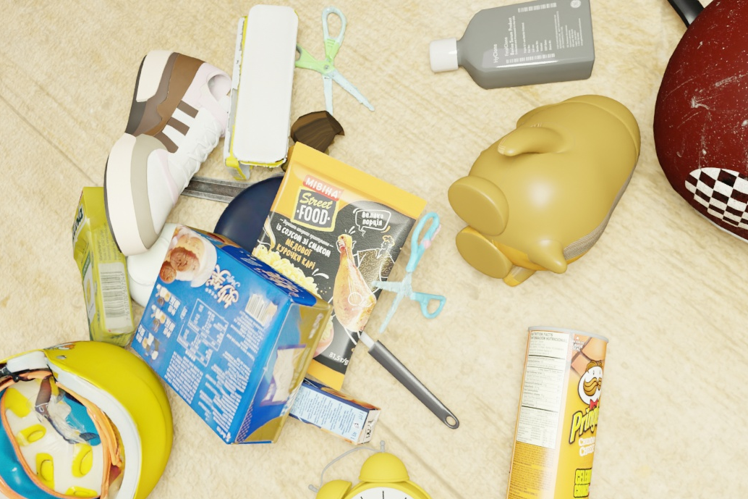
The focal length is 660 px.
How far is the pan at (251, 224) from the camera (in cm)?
73.5
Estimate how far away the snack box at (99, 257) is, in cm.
79.0
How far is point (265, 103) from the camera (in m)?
0.770
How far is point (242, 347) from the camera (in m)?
0.659
